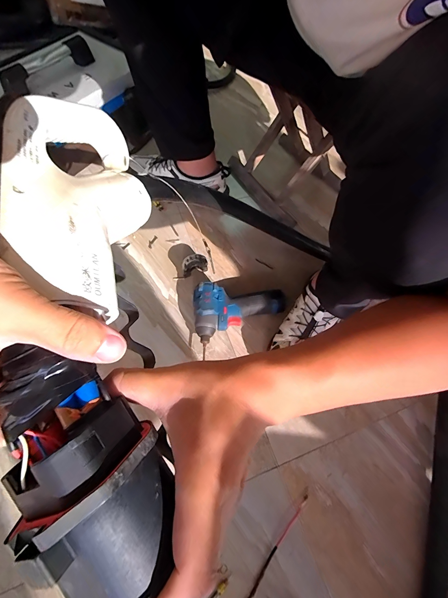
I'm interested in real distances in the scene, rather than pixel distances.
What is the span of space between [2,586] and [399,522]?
2.083 feet

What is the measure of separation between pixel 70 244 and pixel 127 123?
79.5cm

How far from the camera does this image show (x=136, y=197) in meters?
0.280

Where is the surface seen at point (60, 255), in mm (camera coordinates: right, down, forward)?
(-98, -26, 169)

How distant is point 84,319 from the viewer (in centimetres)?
14.4

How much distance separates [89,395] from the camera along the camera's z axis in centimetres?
15.2

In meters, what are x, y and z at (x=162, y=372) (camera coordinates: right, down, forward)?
(-0.040, 0.048, 0.182)

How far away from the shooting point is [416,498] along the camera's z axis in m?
0.489

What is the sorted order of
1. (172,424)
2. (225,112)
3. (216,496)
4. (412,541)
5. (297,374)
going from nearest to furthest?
(216,496), (172,424), (297,374), (412,541), (225,112)

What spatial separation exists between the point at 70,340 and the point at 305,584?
1.802 feet

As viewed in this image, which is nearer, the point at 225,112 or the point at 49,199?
the point at 49,199

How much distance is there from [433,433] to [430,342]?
0.453 metres

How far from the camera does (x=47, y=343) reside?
135 millimetres

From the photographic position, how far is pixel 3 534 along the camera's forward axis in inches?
18.19

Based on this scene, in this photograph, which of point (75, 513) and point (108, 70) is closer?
point (75, 513)

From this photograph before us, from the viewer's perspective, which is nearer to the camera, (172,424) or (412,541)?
(172,424)

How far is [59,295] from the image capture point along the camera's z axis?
15.8 cm

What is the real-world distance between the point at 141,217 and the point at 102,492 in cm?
24.1

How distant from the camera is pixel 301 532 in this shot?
1.499ft

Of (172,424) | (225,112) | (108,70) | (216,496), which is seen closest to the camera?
(216,496)

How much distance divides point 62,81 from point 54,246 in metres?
0.768

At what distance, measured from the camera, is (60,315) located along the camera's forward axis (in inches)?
5.38

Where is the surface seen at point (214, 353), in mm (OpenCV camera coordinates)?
(-20, 112, 577)
